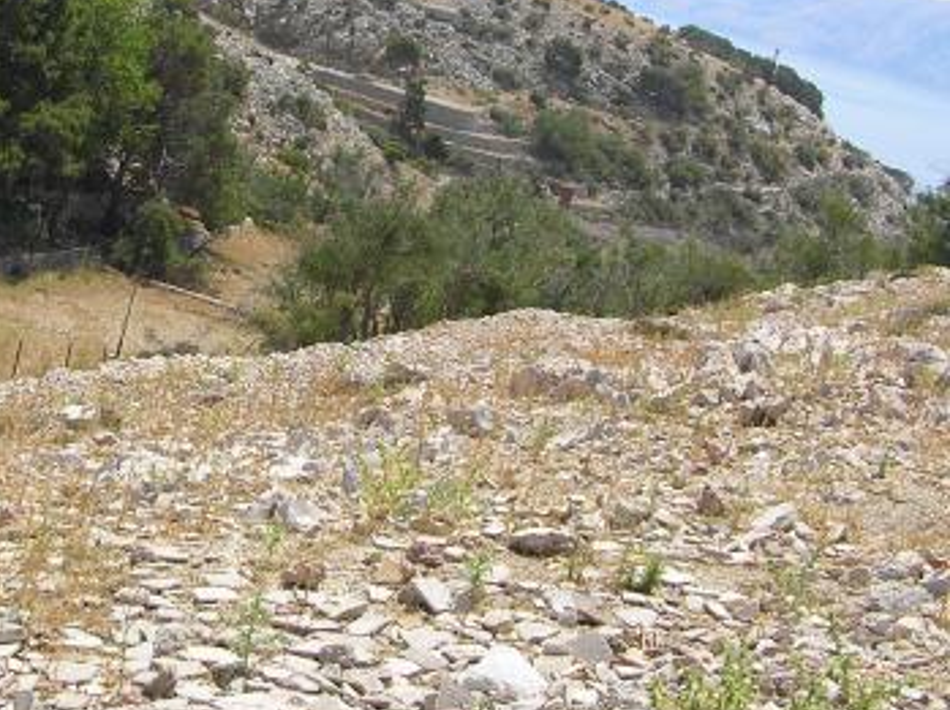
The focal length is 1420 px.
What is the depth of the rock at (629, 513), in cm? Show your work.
Endpoints: (606, 514), (651, 514)
Actual size ≈ 34.4 cm
Size in pixels = 651 - 606 = 45 px
Distance from the camera = focal length · actual size / size in pixels = 1420 · 34.4 / 45 = 1085.5 cm
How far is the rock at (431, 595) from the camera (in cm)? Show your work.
Endpoints: (404, 584), (454, 607)
Actual size ≈ 34.0 cm
Size in pixels = √((454 - 404)² + (607 - 584)²) = 55 px
Distance from the camera = focal length · actual size / size in pixels = 1420 · 34.0 / 55 = 877.8 cm
